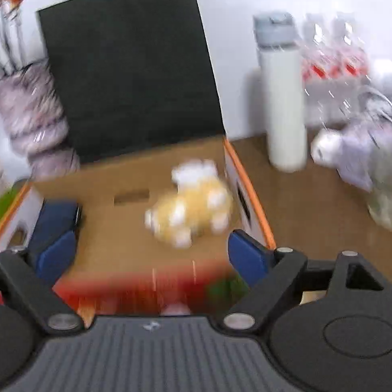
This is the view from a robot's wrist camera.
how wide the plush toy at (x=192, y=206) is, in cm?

~11.0 cm

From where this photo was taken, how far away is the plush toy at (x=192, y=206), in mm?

~338 mm

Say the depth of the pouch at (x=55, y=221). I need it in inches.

~16.1 in

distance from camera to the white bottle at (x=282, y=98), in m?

~0.379 m

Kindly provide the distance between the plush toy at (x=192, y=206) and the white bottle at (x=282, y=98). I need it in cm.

~19.7 cm

